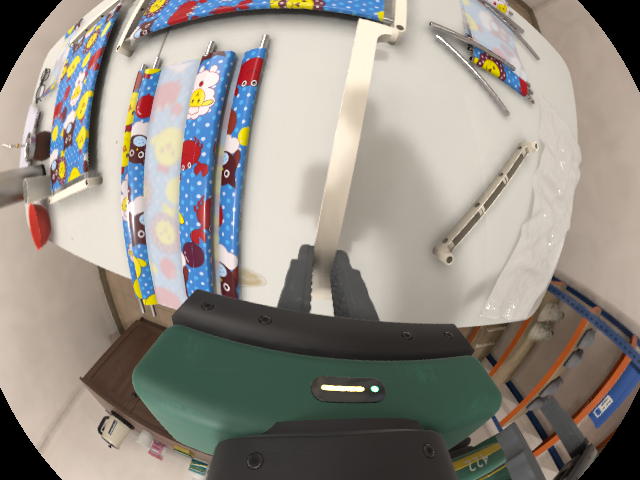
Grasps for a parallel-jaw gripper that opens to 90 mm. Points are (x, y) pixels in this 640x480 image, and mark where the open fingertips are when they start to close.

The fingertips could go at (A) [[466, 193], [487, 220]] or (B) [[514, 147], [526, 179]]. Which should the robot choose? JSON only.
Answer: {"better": "A", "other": "off_balance"}

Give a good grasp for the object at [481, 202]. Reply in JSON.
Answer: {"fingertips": [[484, 178], [495, 203]]}

